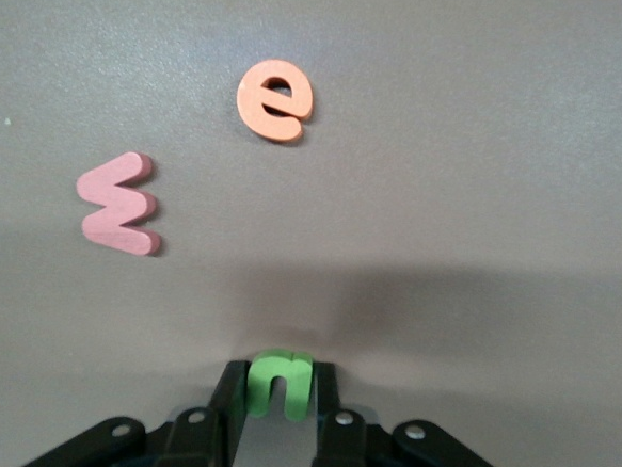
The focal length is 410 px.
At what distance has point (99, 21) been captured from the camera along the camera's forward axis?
0.14 metres

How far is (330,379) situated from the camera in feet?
0.47

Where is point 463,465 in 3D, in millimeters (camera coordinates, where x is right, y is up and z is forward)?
(36, -55, 97)

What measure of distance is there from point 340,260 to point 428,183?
42 millimetres

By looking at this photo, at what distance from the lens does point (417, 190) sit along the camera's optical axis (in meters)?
0.15

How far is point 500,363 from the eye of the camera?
0.509 ft

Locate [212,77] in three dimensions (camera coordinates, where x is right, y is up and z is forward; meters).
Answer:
(-0.035, 0.055, 0.145)

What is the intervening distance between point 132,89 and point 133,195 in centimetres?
3.8

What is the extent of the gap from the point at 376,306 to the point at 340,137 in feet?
0.21

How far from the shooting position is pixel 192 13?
14.3cm

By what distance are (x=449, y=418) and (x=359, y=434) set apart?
65mm

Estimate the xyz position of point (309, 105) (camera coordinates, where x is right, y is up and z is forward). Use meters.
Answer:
(0.000, 0.043, 0.139)

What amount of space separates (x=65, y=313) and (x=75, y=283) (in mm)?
13

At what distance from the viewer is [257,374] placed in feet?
0.49

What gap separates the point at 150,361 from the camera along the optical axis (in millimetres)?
156

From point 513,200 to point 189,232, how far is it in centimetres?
11.8

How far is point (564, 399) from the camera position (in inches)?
6.15

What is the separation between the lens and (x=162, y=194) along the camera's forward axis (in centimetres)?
15.0
